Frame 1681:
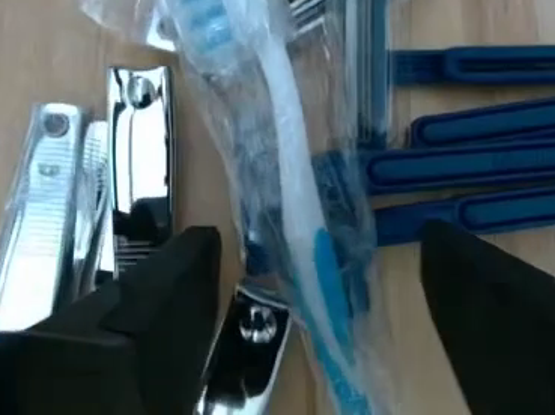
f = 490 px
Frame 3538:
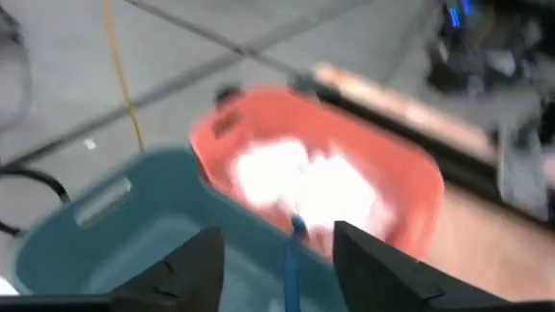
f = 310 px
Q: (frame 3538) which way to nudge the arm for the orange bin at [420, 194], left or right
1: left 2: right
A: 2
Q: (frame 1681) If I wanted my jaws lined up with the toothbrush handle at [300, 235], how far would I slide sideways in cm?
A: Left 0.4 centimetres.
